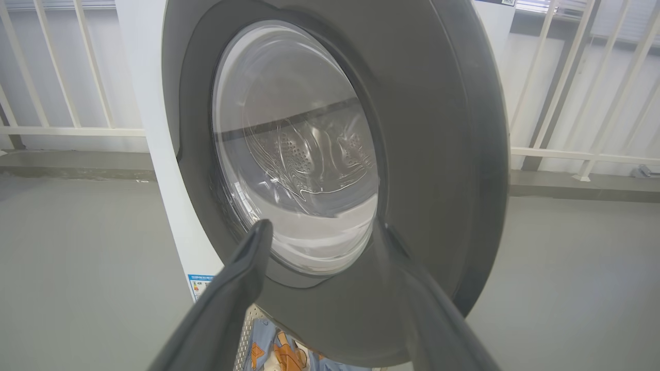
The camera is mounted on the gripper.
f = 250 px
1. Find the distance between the point at column 483, row 111 and the camera. Give it in centimetres. Format: JSON
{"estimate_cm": 14.5}
2. How far back from the lens is the point at column 520, row 164? Give it in centimetres. Format: JSON
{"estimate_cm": 143.9}
3. Say which is nearer to the lens: the point at column 56, row 62 or the point at column 226, row 42. Format: JSON
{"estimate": "point at column 226, row 42"}
